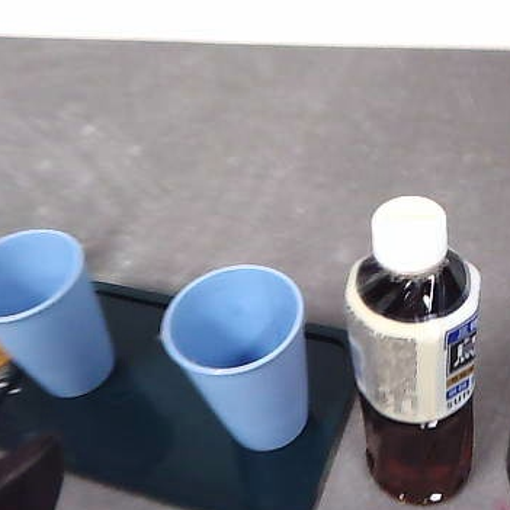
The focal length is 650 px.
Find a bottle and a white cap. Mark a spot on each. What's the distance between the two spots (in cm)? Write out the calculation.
Bottle: pixel (413, 292), depth ≈ 27.8 cm
White cap: pixel (407, 224), depth ≈ 26.5 cm
Offset in the image plane ≈ 2.8 cm
Depth offset = 27.8 - 26.5 = 1.3 cm
Straight-line distance = √(offset in the image plane² + depth offset²) = √(2.8² + 1.3²) = 3.1 cm
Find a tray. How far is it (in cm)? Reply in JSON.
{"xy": [143, 435], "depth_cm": 45.5}
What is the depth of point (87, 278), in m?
0.44
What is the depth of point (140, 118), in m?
0.73
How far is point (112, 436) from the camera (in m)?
0.46
